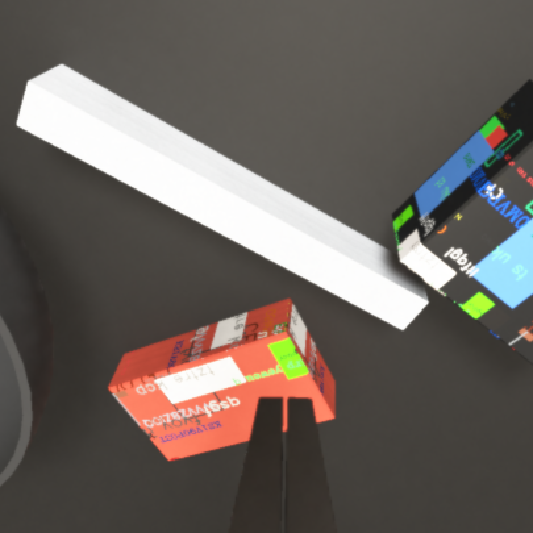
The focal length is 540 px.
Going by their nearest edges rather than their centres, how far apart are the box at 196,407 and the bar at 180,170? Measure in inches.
0.9 inches.

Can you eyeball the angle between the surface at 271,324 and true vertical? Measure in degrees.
0°.

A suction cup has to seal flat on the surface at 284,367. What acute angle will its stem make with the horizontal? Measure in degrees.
90°.

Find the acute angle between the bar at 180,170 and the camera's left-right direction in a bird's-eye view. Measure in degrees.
29°.

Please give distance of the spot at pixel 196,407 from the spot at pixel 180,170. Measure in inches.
4.0 inches.

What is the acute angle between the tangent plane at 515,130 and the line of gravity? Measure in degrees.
0°.

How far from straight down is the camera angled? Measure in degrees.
32°.

